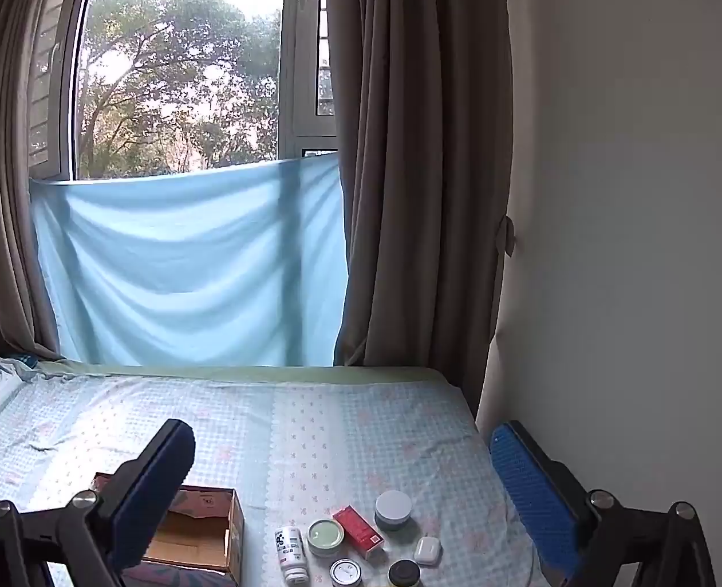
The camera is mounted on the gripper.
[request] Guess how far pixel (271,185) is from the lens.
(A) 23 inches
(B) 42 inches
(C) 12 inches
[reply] (B) 42 inches
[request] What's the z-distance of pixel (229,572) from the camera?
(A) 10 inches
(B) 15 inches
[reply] (B) 15 inches
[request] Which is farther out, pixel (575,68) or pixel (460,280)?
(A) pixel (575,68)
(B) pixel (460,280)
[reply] (B) pixel (460,280)
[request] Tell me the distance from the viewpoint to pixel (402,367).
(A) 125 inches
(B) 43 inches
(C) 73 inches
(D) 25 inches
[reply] (B) 43 inches
